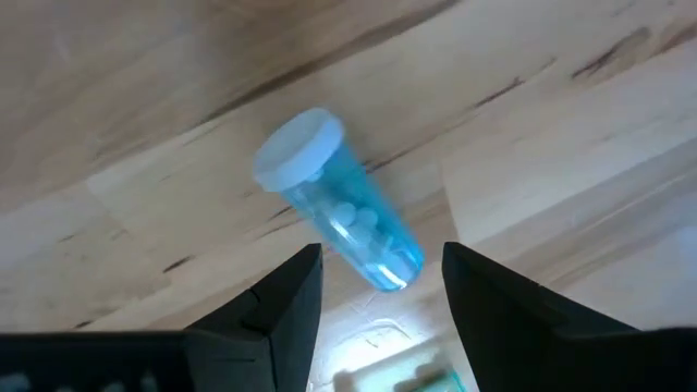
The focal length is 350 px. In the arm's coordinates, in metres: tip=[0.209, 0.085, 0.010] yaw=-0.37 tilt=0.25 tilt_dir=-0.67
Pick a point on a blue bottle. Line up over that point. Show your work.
Blue bottle: pixel (340, 201)
Going straight down, the gripper lands at: (383, 244)
Gap right in the image ≈ -0.013 m
Gap up in the image ≈ 0.015 m
Image right, in the arm's axes = (cos(yaw), sin(yaw)) = (cos(-0.37), sin(-0.37)) = (0.932, -0.362)
Image up, in the arm's axes = (-sin(yaw), cos(yaw)) = (0.362, 0.932)
Move = gap right · image right + gap up · image up = -0.013 · (0.932, -0.362) + 0.015 · (0.362, 0.932) = (-0.007, 0.019) m
Target = tip + move = (0.209, 0.085) + (-0.007, 0.019) = (0.202, 0.104) m
Distance to move = √((-0.007)² + 0.019²) = 0.02025 m
Lined up before moving (within 0.02 m)? 0.02025 ≥ 0.02, so no
